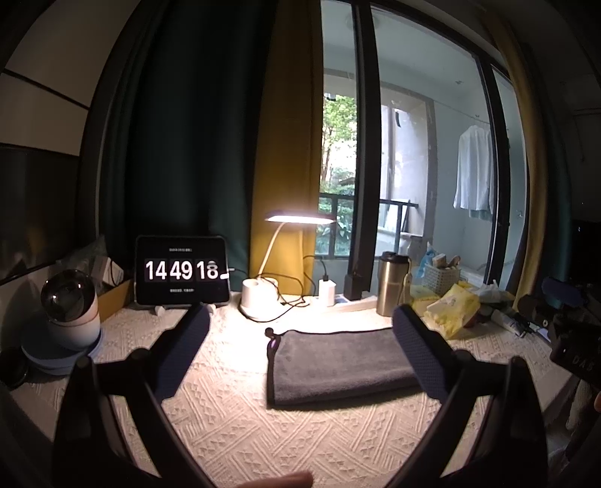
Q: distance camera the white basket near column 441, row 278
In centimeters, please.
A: It's 59 cm away.
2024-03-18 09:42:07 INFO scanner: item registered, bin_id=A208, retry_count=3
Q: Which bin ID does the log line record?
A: A208
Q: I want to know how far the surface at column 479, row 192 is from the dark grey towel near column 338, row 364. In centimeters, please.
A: My estimate is 191 cm.
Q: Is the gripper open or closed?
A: The gripper is open.
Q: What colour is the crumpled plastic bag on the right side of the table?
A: Yellow
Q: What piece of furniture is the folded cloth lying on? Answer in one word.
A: Table
